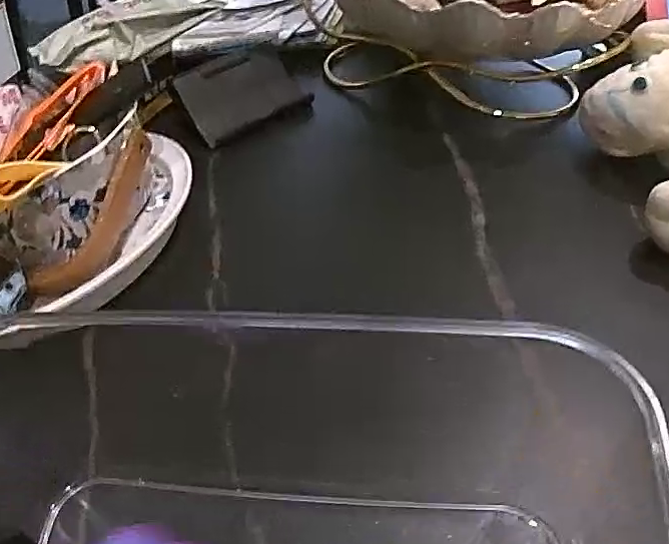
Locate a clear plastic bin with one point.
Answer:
[292, 327]

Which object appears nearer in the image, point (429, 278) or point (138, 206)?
point (429, 278)

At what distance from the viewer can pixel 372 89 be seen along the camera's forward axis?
52.3cm

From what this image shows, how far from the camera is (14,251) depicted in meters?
0.321

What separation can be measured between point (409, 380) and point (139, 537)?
0.328 ft

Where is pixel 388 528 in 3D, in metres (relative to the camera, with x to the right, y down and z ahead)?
(0.018, 0.097, 0.219)

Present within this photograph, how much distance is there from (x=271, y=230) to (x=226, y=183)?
0.231ft

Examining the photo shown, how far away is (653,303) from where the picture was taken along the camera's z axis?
30.2 centimetres

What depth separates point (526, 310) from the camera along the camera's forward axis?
0.304 m

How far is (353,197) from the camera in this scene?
0.393 meters

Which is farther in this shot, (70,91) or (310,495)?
(70,91)

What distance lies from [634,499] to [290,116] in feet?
1.364

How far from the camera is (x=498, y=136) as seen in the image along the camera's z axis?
1.462ft

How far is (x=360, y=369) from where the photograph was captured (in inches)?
7.27

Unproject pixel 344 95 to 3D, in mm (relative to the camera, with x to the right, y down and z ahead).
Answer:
(3, -152, 517)

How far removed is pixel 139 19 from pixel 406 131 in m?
0.233

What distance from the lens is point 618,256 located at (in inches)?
13.09

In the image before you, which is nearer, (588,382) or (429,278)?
(588,382)
